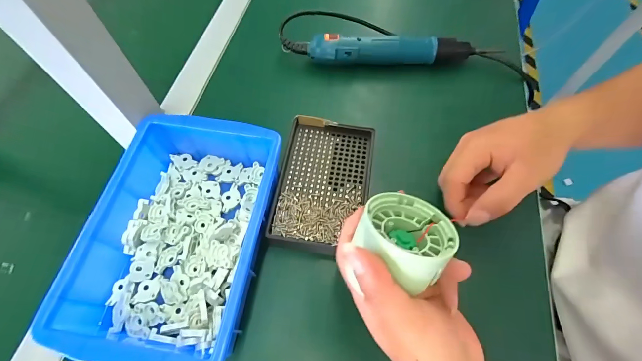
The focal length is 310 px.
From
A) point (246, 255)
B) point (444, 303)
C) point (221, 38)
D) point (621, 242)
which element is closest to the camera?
point (444, 303)

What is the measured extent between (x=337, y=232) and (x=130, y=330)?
19.1 centimetres

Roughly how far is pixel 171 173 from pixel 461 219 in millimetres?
287

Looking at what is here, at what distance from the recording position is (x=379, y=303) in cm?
18.6

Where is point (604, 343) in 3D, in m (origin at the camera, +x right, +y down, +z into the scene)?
(0.241, 0.139, 0.264)

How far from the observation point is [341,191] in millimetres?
313

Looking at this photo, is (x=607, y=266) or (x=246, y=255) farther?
(x=607, y=266)

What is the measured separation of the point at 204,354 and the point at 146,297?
84 mm

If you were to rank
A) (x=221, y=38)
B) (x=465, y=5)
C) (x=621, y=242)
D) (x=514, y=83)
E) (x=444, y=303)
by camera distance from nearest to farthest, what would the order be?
(x=444, y=303), (x=621, y=242), (x=514, y=83), (x=221, y=38), (x=465, y=5)

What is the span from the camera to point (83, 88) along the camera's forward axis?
9.85 inches

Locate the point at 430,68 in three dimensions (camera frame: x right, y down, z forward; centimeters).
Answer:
(14.3, -14.6, 40.7)

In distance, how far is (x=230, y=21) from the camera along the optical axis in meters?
0.576

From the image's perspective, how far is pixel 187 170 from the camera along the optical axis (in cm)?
32.8

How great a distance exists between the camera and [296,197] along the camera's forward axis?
30.8 centimetres

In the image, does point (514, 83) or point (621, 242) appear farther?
point (514, 83)

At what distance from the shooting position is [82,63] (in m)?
0.229

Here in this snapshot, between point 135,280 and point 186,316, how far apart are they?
0.063 m

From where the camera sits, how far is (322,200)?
0.309 meters

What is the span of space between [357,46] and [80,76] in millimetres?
289

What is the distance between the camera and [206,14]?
171.2cm

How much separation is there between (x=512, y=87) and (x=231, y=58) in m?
0.504

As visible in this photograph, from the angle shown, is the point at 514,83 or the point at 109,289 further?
the point at 514,83

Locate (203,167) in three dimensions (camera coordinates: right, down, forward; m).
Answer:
(-0.124, -0.013, 0.326)
